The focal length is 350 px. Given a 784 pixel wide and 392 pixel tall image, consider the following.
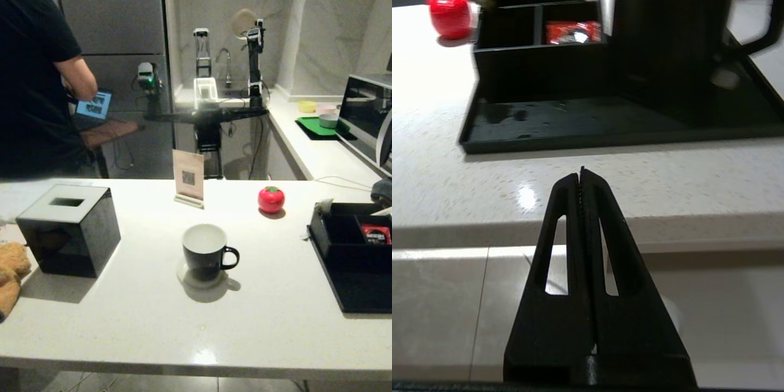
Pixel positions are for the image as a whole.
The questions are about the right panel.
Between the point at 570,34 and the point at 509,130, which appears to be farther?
the point at 570,34

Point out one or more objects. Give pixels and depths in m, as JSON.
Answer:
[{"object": "black tray", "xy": [626, 133], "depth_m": 0.364}]

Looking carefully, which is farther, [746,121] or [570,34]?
[570,34]

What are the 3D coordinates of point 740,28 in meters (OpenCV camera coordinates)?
(0.222, -0.244, 0.538)

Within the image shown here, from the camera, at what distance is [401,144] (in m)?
0.374

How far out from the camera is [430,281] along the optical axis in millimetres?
1287

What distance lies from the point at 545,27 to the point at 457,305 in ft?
3.538

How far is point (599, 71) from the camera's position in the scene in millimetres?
426

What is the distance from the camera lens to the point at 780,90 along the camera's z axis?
44.5 cm

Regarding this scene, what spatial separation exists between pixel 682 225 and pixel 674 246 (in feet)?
0.100

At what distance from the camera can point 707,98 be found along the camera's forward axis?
425 mm

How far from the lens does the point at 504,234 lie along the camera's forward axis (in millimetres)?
311

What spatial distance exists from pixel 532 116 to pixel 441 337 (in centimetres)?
104.6

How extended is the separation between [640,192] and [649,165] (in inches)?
1.51

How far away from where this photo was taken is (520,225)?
30.4 centimetres

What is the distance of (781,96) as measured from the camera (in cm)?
43.8

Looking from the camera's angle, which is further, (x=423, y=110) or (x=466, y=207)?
(x=423, y=110)

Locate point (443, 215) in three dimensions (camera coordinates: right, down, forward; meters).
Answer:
(-0.132, 0.018, 0.307)
